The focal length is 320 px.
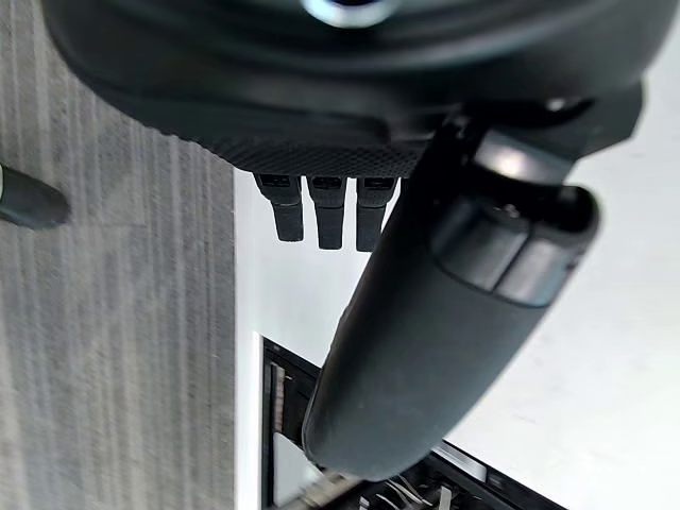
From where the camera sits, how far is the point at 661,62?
17.0 cm

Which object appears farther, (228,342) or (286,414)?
(228,342)

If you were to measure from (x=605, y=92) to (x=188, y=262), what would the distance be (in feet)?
2.07

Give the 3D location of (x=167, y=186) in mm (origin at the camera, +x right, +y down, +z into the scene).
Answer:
(-326, -144, 543)

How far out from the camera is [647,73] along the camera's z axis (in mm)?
175

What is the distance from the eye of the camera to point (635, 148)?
0.600 feet

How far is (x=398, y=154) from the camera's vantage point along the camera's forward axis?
0.08 meters

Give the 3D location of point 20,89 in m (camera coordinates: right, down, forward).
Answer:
(-0.467, -0.250, 0.420)

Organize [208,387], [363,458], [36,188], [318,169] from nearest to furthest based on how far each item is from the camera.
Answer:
[363,458], [318,169], [36,188], [208,387]

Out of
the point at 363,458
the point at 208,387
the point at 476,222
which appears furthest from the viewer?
the point at 208,387

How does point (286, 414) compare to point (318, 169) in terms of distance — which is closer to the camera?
point (318, 169)

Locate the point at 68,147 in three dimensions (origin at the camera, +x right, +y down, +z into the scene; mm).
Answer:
(-426, -182, 461)

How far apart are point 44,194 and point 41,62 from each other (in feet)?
0.61

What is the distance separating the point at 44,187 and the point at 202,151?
0.23m

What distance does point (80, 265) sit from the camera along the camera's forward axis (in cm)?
48.1

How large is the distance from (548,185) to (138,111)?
0.208ft

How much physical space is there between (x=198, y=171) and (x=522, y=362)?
23.01 inches

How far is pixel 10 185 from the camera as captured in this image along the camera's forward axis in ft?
1.36

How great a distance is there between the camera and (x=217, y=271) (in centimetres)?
60.9

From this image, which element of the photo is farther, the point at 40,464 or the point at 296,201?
the point at 40,464

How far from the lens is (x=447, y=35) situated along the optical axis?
3.9 centimetres

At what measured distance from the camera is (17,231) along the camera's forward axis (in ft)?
1.43

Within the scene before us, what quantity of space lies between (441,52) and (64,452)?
0.72m
